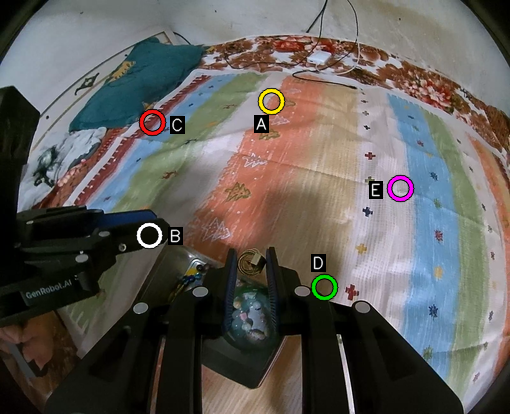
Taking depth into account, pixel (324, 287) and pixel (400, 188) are 20.0 cm apart.
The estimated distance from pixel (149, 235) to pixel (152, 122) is 50.3 cm.
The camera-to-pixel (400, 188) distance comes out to 24.7 cm.
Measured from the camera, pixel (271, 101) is 42.1 cm away.
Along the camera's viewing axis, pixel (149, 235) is 11.2 cm out.
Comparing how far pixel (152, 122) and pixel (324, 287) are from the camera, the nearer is pixel (324, 287).
